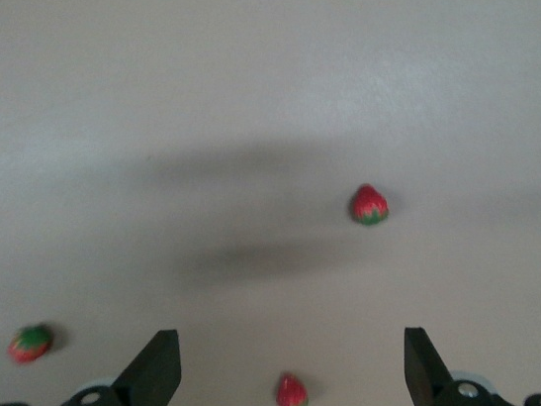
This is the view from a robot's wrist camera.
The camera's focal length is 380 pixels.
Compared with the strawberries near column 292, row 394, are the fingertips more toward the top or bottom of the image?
The fingertips are closer to the top edge than the strawberries near column 292, row 394.
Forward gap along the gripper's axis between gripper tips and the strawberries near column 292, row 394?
The forward distance from the fingertips along the gripper's axis to the strawberries near column 292, row 394 is 201 mm.
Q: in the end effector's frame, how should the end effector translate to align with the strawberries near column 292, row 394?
The horizontal and vertical correction to target the strawberries near column 292, row 394 is 13 mm left and 163 mm down.
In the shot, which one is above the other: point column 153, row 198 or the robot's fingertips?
In the shot, point column 153, row 198 is above the robot's fingertips.
